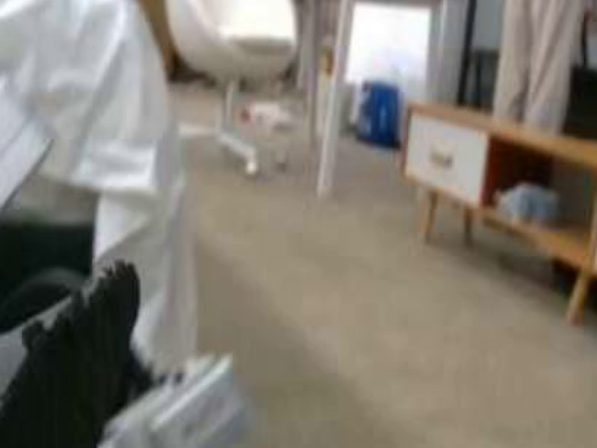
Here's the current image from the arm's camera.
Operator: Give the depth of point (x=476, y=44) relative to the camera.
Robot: 4.36 m
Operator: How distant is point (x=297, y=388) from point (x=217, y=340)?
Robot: 0.24 m
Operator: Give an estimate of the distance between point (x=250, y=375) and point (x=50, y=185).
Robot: 0.70 m
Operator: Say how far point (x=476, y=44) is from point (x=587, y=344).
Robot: 2.77 m
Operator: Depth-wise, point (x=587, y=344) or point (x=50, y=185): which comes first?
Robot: Point (x=50, y=185)
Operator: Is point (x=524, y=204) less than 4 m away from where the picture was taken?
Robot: Yep
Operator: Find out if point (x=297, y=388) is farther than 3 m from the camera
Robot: Nope
